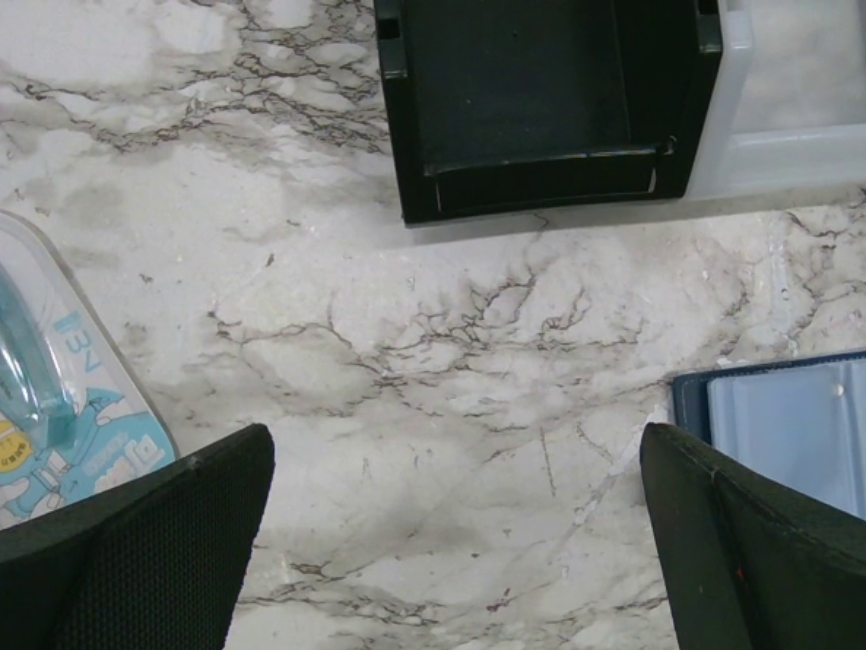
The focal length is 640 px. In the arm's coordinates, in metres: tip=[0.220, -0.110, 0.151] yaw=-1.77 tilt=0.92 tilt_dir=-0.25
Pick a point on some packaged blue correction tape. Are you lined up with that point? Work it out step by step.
Packaged blue correction tape: pixel (10, 367)
Going straight down, the gripper lands at: (449, 411)
Error right in the image ≈ -0.184 m
Error up in the image ≈ 0.020 m
Image right, in the arm's axes = (cos(yaw), sin(yaw)) = (cos(-1.77), sin(-1.77)) = (-0.198, -0.980)
Image up, in the arm's axes = (-sin(yaw), cos(yaw)) = (0.980, -0.198)
Move = error right * image right + error up * image up = -0.184 * (-0.198, -0.980) + 0.020 * (0.980, -0.198) = (0.056, 0.176) m
New position = tip + move = (0.220, -0.110) + (0.056, 0.176) = (0.276, 0.066) m
Distance to move = sqrt(0.056^2 + 0.176^2) = 0.185 m
Lined up (within 0.02 m)? 0.185 >= 0.02, so no
